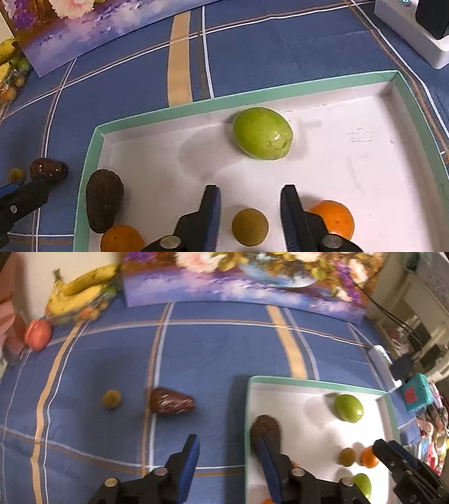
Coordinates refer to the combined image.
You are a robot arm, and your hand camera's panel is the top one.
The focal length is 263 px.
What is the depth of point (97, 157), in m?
0.225
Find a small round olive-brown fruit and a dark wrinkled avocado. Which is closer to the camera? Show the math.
Small round olive-brown fruit: at (250, 226), depth ≈ 16.5 cm
Dark wrinkled avocado: at (103, 200), depth ≈ 18.6 cm
Depths: 16.5 < 18.6
Closer: small round olive-brown fruit
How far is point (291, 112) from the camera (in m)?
0.229
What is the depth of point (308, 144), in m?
0.211
